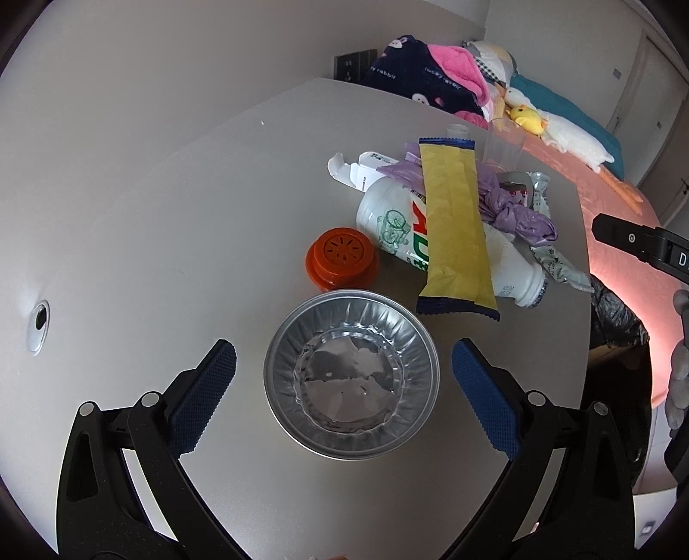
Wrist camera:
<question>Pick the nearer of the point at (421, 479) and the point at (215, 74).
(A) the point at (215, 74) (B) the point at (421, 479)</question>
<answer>B</answer>
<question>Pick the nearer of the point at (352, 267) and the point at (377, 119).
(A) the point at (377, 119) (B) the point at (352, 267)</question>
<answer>B</answer>
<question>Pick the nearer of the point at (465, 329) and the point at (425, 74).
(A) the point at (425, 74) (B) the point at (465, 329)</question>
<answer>B</answer>
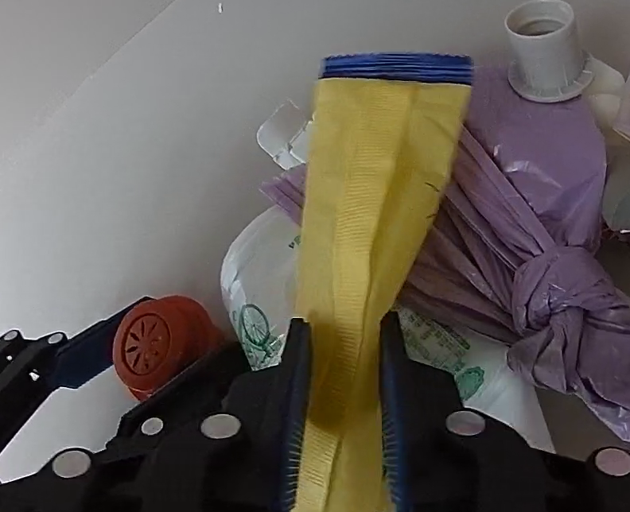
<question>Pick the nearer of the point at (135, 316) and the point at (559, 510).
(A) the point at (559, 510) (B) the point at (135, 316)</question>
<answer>A</answer>
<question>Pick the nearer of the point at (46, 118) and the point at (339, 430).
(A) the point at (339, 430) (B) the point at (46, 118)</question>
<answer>A</answer>
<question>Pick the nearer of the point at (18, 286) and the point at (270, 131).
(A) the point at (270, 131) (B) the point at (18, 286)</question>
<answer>A</answer>
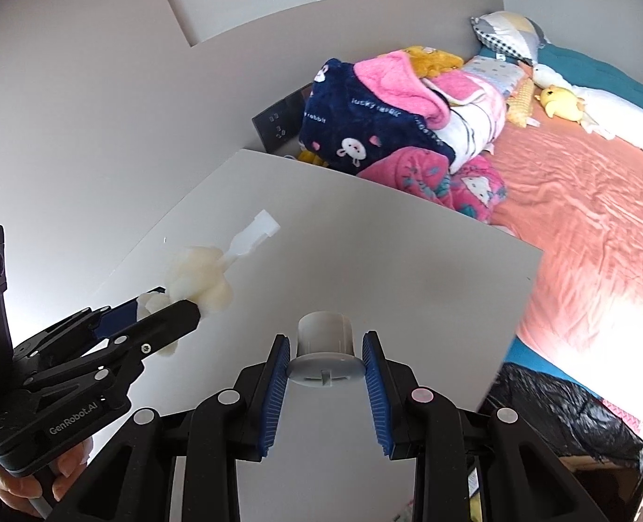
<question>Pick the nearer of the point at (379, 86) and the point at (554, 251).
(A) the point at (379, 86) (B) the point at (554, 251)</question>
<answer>A</answer>
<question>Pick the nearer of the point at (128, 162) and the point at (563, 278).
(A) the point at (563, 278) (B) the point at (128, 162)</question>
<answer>B</answer>
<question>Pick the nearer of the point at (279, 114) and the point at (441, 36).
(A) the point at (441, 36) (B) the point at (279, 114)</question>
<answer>B</answer>
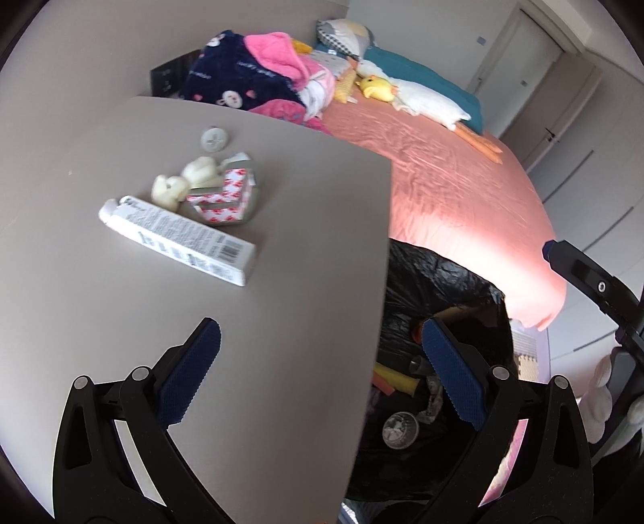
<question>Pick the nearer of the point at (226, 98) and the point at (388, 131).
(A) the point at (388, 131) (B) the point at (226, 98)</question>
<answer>B</answer>
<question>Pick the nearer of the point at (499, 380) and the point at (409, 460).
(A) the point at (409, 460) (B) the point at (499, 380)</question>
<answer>B</answer>
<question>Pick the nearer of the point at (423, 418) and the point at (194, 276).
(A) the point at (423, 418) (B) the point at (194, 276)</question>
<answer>B</answer>
